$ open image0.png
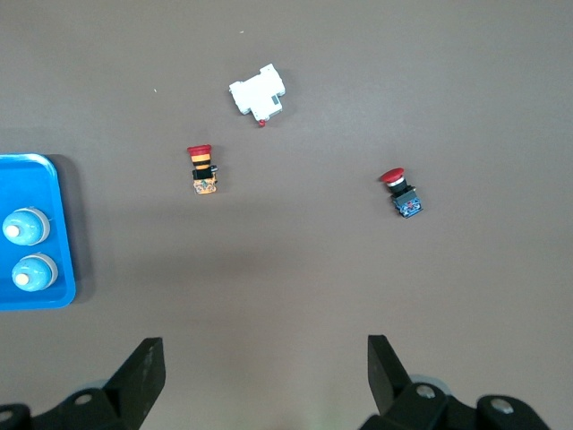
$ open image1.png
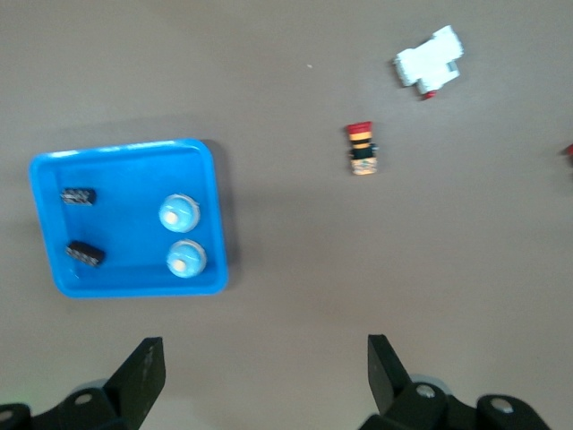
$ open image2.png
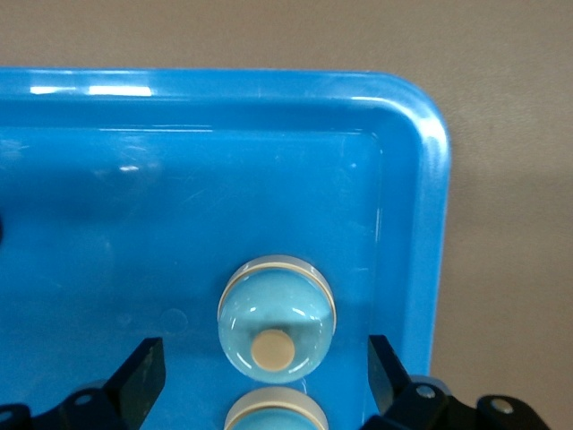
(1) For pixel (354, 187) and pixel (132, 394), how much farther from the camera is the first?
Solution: 6.5 centimeters.
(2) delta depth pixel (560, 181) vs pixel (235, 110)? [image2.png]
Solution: 2.5 centimeters.
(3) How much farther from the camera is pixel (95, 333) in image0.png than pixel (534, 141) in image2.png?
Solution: 45.2 centimeters.
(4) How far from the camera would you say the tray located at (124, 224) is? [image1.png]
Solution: 61.9 centimeters.
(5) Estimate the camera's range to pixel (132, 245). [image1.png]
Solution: 62.6 centimeters.
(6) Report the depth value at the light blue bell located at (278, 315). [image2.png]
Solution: 15.9 centimeters.
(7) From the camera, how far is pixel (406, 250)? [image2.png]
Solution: 16.4 centimeters.
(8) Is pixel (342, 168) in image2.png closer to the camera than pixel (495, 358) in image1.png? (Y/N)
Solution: Y.
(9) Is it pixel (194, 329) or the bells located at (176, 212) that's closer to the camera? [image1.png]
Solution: The bells located at (176, 212).
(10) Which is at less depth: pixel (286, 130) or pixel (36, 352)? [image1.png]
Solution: Pixel (286, 130).
